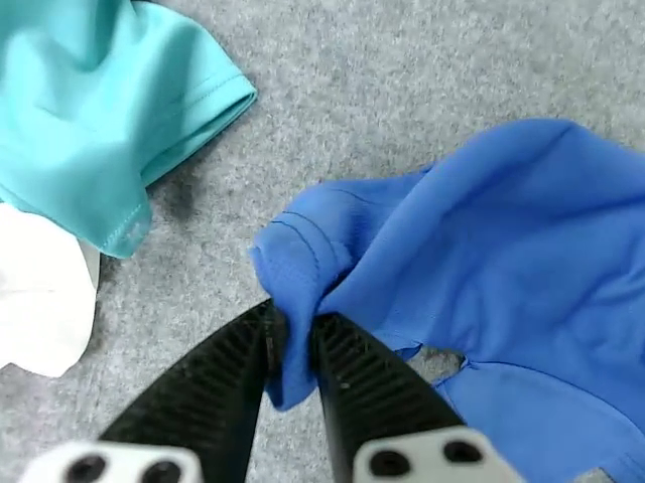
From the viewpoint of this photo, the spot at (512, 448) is 23 centimeters away.
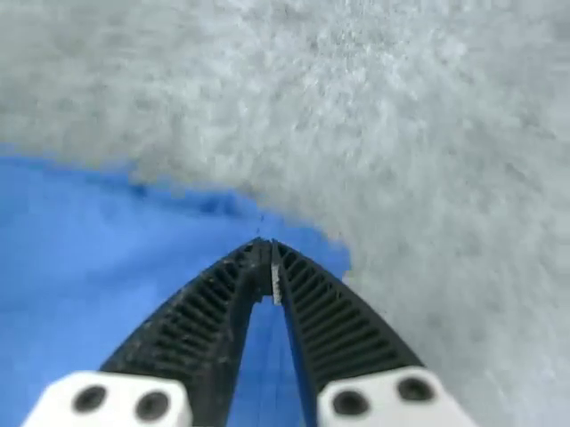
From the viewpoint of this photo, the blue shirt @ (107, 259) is 14 centimeters away.
